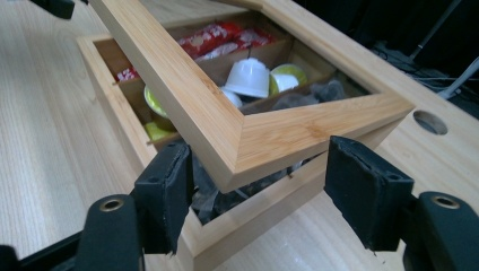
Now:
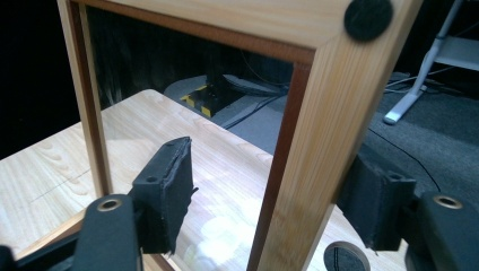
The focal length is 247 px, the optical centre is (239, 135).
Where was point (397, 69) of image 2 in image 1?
[435, 67]
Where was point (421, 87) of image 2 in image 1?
[457, 89]
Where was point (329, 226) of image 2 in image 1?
[417, 101]
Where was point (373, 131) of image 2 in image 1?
hidden
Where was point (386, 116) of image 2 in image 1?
hidden
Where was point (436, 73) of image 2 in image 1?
[475, 81]
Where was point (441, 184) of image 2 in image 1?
hidden
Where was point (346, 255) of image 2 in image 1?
[428, 120]
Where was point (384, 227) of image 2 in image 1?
on the gripper
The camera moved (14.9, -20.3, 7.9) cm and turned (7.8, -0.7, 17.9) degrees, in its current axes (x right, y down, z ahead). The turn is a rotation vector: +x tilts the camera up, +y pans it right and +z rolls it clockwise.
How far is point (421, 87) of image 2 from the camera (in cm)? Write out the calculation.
In image 1: (457, 89)
Lens distortion: small
Corrected for the turn = (457, 89) rotated by (-7.8, 0.7, -17.9) degrees = (436, 59)
Shift in y = 59 - 87 = -28 px
Pixels from centre = 59 - 135 = -76 px
Depth = (focal length * move down - pixels from centre * move ahead) / shift = (247 * (-20.3) - (-76) * 7.9) / (-28) = (-5014.1 - (-600.4)) / (-28) = -4413.7 / (-28) = 157.6 cm
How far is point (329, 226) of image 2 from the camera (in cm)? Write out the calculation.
In image 1: (417, 101)
Lens distortion: small
Corrected for the turn = (417, 101) rotated by (-7.8, 0.7, -17.9) degrees = (404, 82)
Shift in y = 82 - 226 = -144 px
Pixels from centre = 82 - 135 = -53 px
Depth = (focal length * move down - pixels from centre * move ahead) / shift = (247 * (-20.3) - (-53) * 7.9) / (-144) = (-5014.1 - (-418.7)) / (-144) = -4595.4 / (-144) = 31.9 cm
